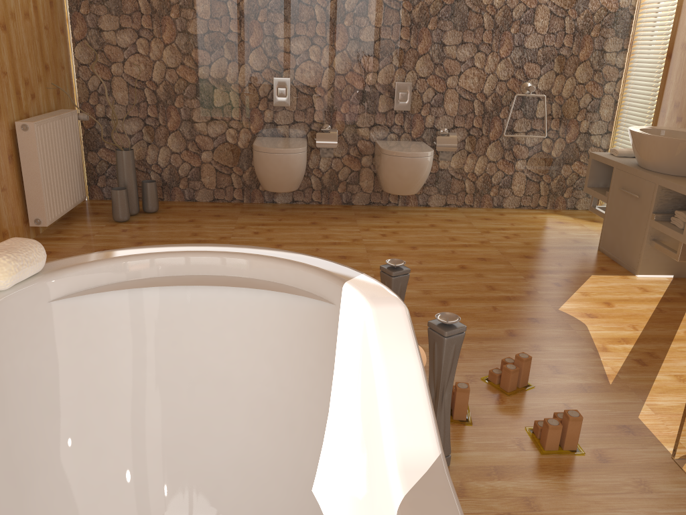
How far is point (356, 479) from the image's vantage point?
1.13 meters

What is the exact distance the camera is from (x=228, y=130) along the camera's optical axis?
435cm

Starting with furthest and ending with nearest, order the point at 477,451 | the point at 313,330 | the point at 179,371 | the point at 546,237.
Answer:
the point at 546,237, the point at 477,451, the point at 179,371, the point at 313,330

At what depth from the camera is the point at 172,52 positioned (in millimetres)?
4142

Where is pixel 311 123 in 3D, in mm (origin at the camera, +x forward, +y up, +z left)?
(4368, 987, 234)

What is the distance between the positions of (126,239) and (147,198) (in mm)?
587

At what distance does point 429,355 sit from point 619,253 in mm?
2374

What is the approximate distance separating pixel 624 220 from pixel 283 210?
229 centimetres

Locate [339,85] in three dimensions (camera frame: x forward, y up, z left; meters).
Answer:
(4.29, 1.24, 0.02)

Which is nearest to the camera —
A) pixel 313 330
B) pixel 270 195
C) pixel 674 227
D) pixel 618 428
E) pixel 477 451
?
pixel 313 330

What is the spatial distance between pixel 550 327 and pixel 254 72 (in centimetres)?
273

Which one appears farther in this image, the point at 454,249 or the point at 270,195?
the point at 270,195

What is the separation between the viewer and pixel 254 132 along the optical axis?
436 centimetres

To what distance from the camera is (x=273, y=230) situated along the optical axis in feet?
12.9

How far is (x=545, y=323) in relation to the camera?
273cm

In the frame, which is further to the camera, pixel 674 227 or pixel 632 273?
pixel 632 273

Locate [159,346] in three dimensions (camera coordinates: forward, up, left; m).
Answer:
(1.41, -0.21, 0.44)

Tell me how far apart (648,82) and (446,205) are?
1.63m

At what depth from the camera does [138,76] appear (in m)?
3.92

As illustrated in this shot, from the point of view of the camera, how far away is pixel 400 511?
779 mm

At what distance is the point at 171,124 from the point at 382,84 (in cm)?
155

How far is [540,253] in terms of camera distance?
370 centimetres
